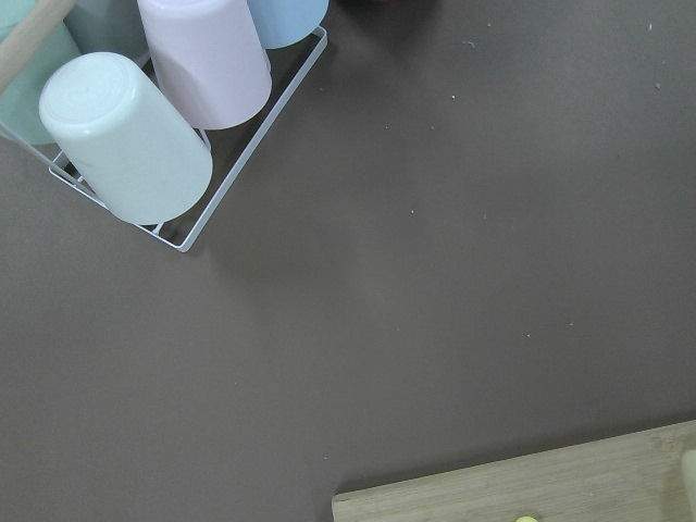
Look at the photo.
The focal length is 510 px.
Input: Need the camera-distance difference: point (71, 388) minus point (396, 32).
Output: Estimated -2.7 inches.
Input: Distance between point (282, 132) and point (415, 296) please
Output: Around 7.0 inches.
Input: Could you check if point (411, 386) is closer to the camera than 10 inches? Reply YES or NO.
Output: NO
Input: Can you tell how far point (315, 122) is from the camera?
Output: Roughly 17.0 inches from the viewpoint.
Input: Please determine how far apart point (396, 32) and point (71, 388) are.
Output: Roughly 15.7 inches.
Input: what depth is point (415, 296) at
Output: The depth is 15.7 inches.
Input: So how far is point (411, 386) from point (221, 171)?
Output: approx 9.1 inches
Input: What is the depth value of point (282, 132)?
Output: Its depth is about 16.9 inches.
